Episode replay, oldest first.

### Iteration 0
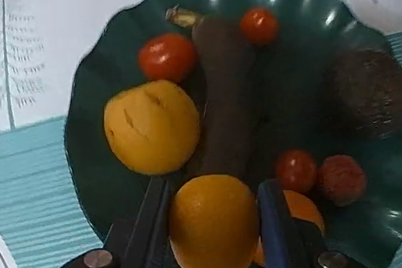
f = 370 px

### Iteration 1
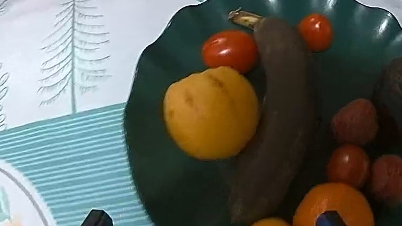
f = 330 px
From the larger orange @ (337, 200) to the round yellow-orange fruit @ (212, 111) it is 0.079m.
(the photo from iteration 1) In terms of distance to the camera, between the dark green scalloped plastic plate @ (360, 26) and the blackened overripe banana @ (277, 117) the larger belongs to the dark green scalloped plastic plate.
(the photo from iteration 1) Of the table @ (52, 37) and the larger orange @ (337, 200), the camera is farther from the table.
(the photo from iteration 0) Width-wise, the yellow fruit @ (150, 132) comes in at 0.051m.
